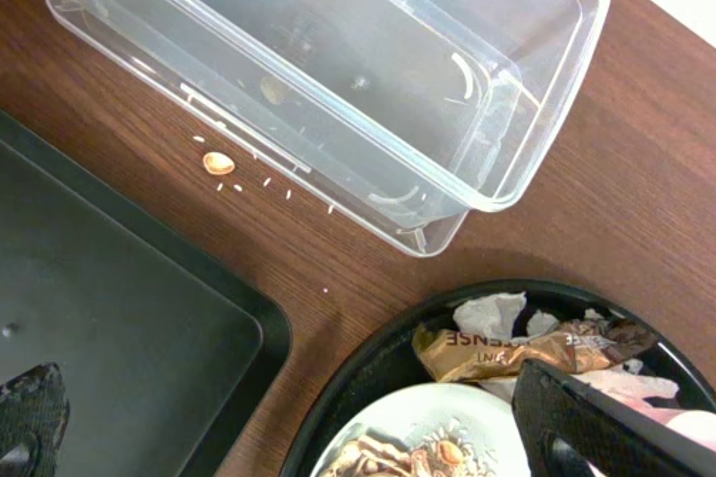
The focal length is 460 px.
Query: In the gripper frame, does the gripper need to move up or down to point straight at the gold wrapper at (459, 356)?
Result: Down.
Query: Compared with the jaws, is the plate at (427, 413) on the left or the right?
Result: Right.
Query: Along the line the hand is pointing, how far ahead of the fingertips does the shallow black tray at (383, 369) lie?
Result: ~16 centimetres.
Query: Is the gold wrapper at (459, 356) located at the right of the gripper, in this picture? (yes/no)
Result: Yes.
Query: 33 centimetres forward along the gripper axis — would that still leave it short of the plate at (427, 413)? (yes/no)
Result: No.
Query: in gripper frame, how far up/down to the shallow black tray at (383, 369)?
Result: Down by 14 centimetres.
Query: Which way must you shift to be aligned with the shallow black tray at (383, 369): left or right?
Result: Right.
